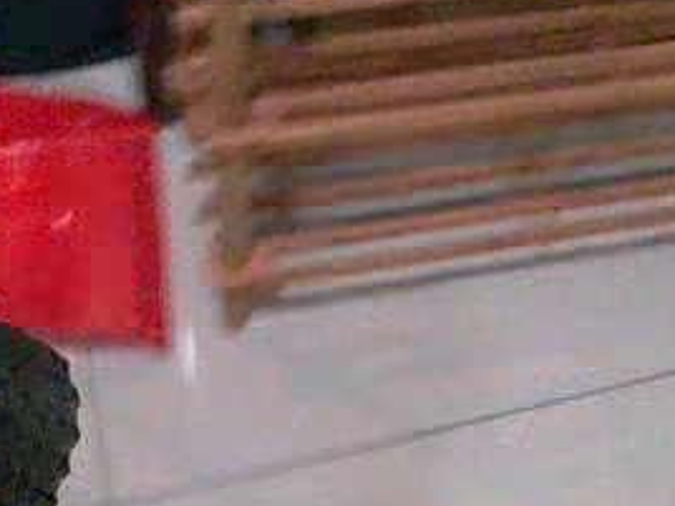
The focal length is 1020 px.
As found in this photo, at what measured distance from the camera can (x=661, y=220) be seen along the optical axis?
0.874 metres

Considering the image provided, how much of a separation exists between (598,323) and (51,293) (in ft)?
1.465

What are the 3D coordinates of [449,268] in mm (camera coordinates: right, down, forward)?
(96, 13, 865)

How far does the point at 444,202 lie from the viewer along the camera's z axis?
2.882 ft

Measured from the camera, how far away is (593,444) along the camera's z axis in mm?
794

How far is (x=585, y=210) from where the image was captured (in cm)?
89.7

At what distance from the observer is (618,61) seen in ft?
2.230

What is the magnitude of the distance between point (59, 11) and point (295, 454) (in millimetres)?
449

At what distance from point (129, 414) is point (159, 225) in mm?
162

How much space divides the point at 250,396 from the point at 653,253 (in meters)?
0.369

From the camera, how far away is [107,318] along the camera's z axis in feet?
2.636

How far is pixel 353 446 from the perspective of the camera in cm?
78.2

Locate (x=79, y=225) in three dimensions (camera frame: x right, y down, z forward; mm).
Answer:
(-214, -23, 844)

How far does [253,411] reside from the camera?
79.2 centimetres

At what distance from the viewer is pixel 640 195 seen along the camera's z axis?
87.2 cm

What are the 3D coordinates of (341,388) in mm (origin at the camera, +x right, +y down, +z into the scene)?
(4, 108, 806)

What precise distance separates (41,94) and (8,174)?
2.91 inches
